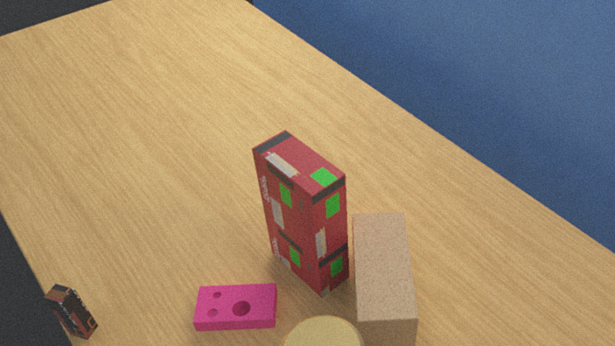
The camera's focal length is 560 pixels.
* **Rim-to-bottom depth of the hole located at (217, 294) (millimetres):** 5
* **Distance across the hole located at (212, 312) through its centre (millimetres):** 11
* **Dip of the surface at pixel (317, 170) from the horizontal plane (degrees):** 0
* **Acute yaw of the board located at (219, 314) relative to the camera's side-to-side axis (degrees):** 1
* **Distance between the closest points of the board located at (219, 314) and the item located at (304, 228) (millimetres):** 31
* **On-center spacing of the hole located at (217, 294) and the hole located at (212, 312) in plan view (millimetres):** 23
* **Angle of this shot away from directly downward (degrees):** 47
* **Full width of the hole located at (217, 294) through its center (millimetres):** 9
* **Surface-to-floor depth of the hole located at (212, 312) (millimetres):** 4
